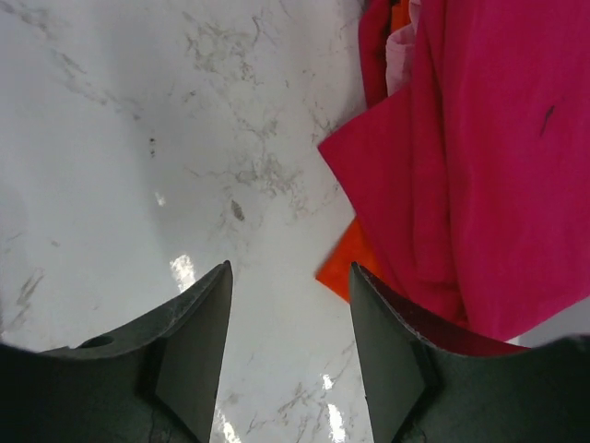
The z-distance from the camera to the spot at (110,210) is 17 cm.
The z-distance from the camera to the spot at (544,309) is 22 cm.
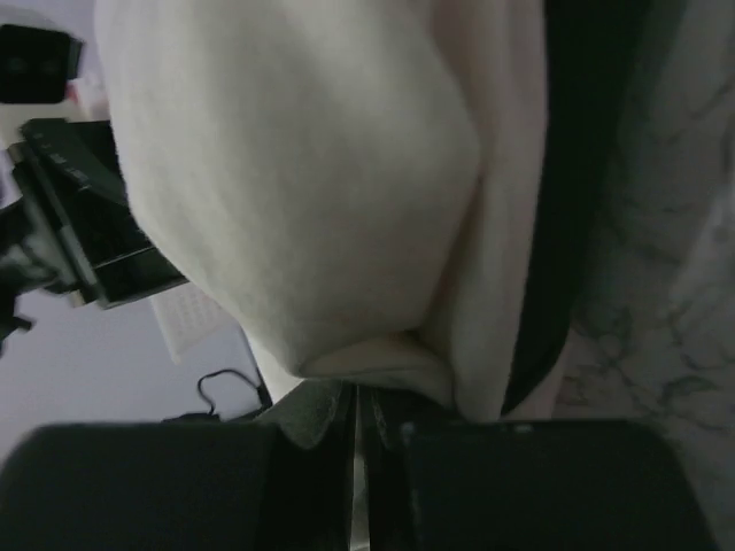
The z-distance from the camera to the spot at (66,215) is 23 cm.
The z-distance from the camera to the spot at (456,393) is 9 cm.
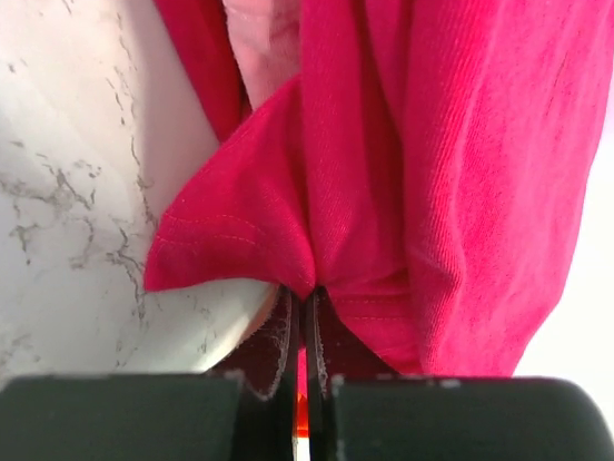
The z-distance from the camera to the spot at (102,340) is 10 cm.
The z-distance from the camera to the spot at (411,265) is 12 cm.
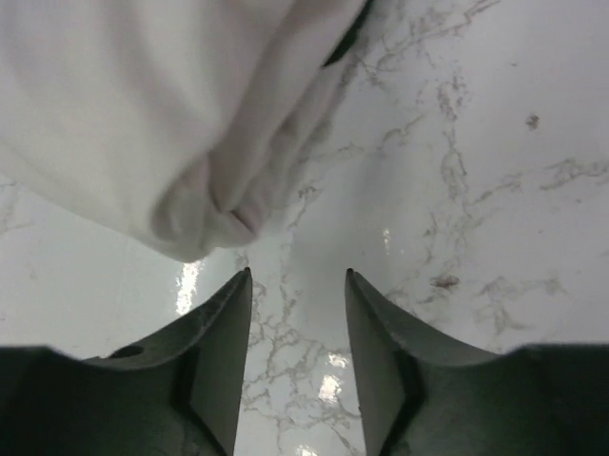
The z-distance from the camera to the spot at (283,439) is 20 cm.
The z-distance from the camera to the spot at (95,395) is 4 cm.
